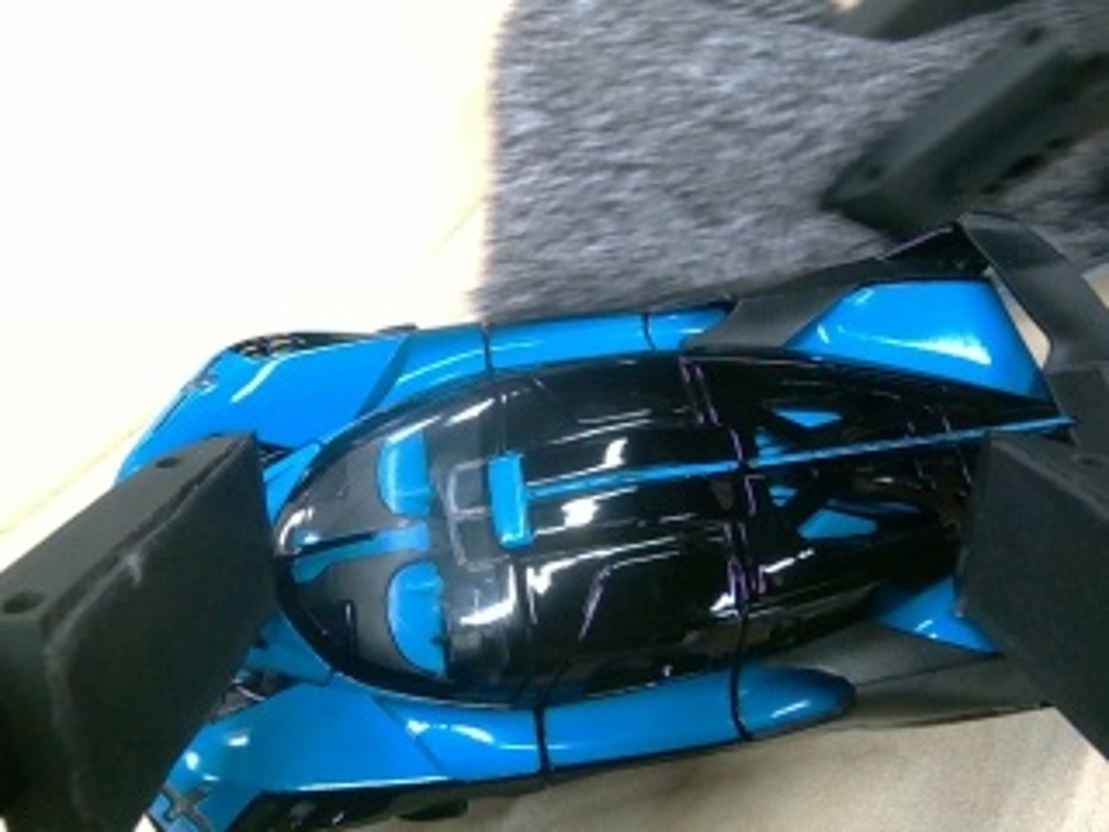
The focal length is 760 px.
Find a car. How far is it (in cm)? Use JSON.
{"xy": [618, 511], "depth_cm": 9.1}
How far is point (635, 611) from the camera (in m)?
0.089
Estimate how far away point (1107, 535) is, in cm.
6.6
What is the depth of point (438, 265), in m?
0.147
